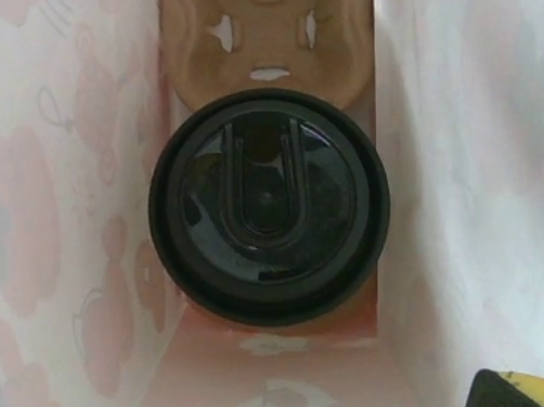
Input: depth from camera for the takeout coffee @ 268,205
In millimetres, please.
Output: Approximately 206 millimetres.
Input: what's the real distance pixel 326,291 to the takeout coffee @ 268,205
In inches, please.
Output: Approximately 1.4 inches.
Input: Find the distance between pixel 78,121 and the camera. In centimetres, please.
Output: Approximately 19.9 centimetres.
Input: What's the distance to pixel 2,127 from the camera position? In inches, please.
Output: Approximately 6.0 inches.
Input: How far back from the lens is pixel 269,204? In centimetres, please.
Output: Approximately 20.6 centimetres.
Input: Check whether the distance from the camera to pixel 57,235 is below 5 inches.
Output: No.
